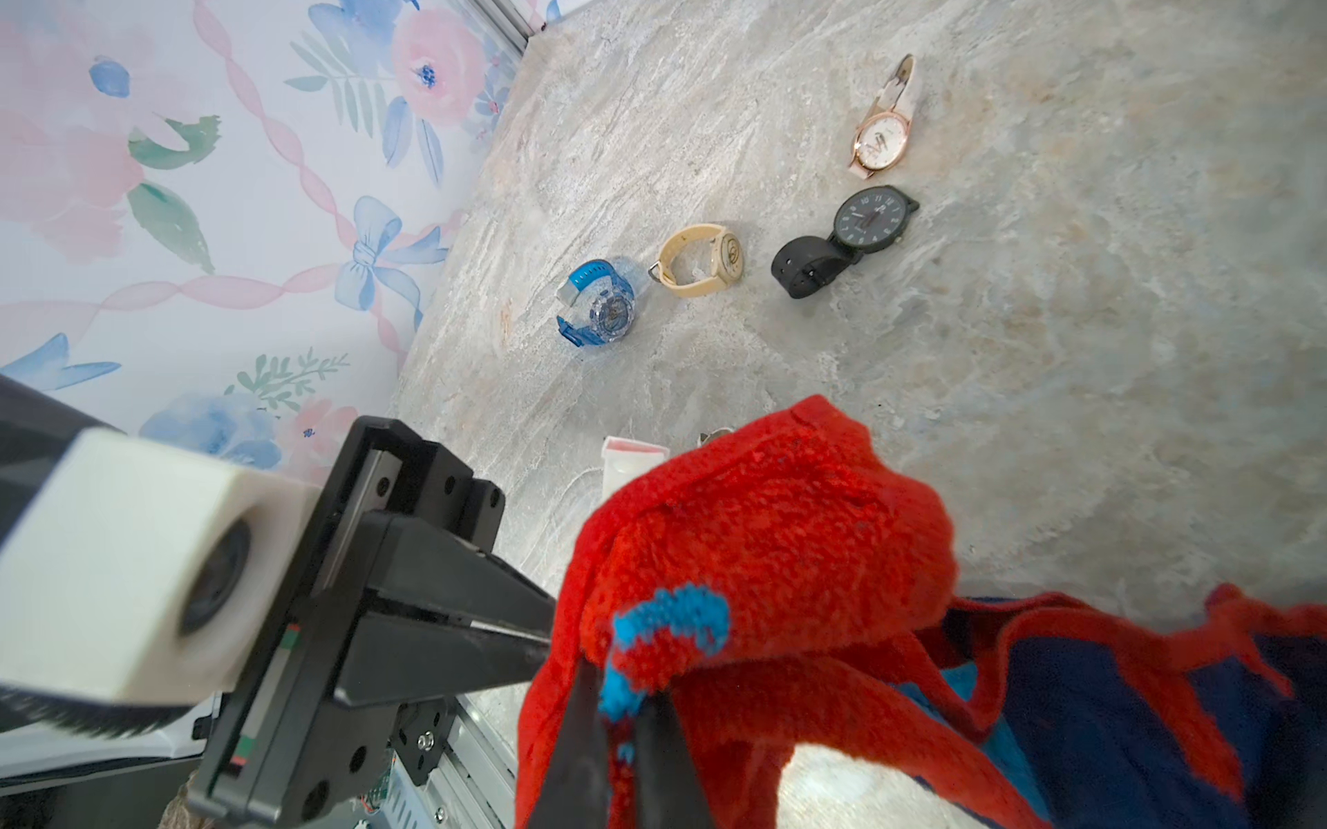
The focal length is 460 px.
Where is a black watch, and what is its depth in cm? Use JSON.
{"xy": [858, 229], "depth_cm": 28.0}
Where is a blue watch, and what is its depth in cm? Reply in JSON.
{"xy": [598, 305], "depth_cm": 36.8}
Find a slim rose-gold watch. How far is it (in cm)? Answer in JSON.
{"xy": [882, 137], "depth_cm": 27.9}
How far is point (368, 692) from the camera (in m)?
0.114
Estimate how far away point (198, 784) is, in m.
0.109
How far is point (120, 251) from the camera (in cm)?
47.4
